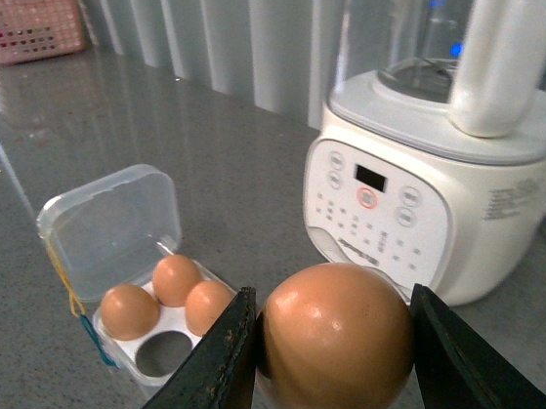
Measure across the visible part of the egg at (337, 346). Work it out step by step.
True size ≈ 3.6 cm
Edge pixels: (258, 345), (413, 347)
Size in pixels = √((413 - 258)² + (347 - 345)²) = 155 px
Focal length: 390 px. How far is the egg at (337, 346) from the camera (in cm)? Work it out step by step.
Depth = focal length · true size / size in pixels = 390 · 3.6 / 155 = 9.1 cm
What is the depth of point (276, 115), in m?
0.758
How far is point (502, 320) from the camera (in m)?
0.360
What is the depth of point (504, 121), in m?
0.259
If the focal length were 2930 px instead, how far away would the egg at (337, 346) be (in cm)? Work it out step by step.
Depth = focal length · true size / size in pixels = 2930 · 3.6 / 155 = 68.1 cm
